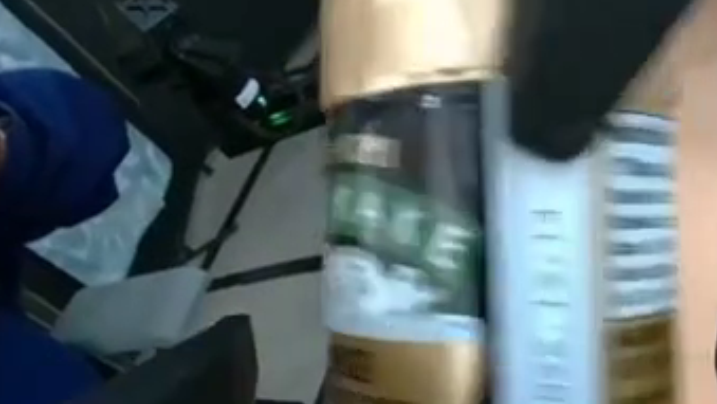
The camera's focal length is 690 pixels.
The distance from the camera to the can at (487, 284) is 0.09 meters.
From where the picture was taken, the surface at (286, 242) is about 2.35 meters away.
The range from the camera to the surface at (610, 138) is 0.09 meters.
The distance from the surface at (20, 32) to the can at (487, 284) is 2.86 meters.
